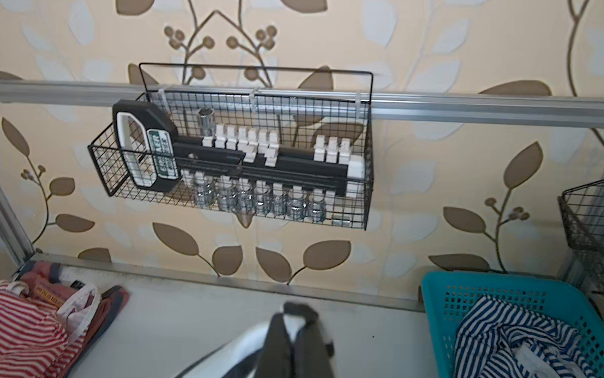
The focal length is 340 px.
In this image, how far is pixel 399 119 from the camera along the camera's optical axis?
1.781 feet

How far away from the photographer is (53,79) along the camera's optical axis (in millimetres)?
581

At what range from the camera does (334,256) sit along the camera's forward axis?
732mm

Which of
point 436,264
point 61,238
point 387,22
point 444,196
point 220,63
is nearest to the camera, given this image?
point 387,22

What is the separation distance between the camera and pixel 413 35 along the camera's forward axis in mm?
476

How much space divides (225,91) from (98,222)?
47.3 cm

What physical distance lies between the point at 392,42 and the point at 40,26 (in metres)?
0.582

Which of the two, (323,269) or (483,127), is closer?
(483,127)

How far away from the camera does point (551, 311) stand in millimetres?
645

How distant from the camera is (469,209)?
0.623 metres

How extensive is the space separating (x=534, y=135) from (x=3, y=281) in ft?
3.790

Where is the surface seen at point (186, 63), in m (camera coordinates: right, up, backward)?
(-0.189, 0.192, -0.527)

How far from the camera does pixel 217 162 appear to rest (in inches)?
16.72

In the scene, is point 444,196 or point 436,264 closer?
point 444,196

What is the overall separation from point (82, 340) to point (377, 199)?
618 mm

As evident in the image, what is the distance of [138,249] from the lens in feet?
2.630

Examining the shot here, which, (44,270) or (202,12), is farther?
(44,270)

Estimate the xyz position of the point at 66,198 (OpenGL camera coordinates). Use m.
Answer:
(-0.529, -0.017, -0.748)

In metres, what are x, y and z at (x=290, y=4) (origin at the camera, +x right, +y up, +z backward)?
(-0.016, 0.249, -0.464)

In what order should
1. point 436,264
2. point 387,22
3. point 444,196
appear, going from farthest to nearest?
point 436,264
point 444,196
point 387,22

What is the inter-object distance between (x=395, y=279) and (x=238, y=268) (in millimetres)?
334

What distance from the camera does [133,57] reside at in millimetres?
533

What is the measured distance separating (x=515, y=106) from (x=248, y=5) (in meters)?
0.407
